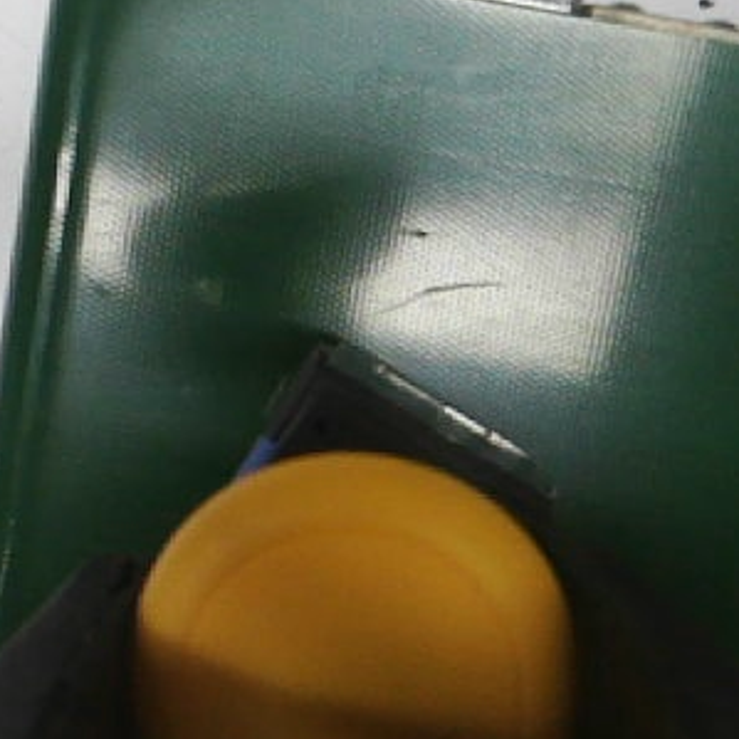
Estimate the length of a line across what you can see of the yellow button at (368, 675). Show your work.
Real span: about 3.9 cm
Opposite edges: (139, 675), (569, 675)
Apparent span = 569 - 139 = 430 px
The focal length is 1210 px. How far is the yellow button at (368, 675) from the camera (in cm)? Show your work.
Depth = focal length * real span / apparent span = 1210 * 3.9 / 430 = 11.0 cm
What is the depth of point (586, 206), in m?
0.187
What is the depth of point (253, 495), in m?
0.113
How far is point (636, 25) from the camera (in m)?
0.185
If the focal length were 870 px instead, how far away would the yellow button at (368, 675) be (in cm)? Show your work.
Depth = focal length * real span / apparent span = 870 * 3.9 / 430 = 7.9 cm
